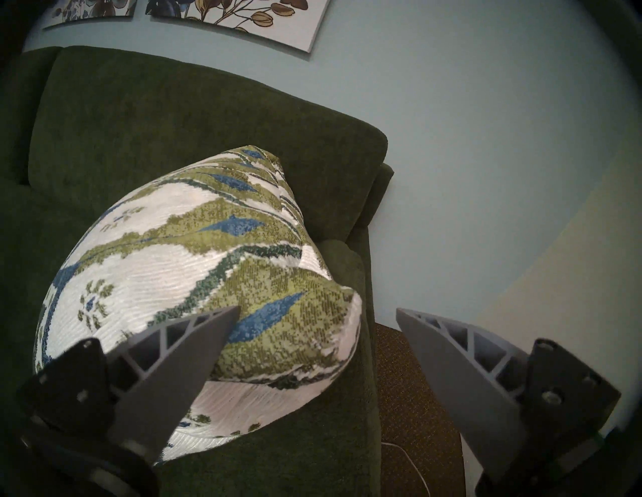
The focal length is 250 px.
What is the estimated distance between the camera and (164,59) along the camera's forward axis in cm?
48.1

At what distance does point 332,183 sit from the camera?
515mm

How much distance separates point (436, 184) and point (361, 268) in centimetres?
61.2

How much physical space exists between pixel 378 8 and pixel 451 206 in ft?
2.308

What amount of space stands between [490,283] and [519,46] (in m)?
0.968

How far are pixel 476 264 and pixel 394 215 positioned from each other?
1.492ft

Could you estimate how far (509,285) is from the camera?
3.458 ft

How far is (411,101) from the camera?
28.41 inches

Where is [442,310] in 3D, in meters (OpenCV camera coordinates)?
(0.641, 0.328, 1.198)

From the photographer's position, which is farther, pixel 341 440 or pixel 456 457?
pixel 456 457

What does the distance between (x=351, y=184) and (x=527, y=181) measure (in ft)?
2.515

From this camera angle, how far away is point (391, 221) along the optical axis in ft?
3.177

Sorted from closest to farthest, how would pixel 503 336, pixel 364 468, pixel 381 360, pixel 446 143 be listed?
pixel 364 468 < pixel 446 143 < pixel 503 336 < pixel 381 360

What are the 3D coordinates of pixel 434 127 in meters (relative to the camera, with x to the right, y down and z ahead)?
(0.388, -0.392, 0.753)

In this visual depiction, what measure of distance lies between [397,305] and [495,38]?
1144mm

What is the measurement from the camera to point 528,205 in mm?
841

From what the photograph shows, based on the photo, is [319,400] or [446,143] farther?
[446,143]

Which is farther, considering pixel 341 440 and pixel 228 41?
pixel 228 41

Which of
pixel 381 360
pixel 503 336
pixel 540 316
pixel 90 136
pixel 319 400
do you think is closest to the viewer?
pixel 319 400

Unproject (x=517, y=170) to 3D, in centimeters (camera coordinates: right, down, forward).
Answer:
(72.9, -27.4, 77.9)

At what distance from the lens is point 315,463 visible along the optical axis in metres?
0.182

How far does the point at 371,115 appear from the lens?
764mm

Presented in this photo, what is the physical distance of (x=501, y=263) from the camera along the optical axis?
1002mm
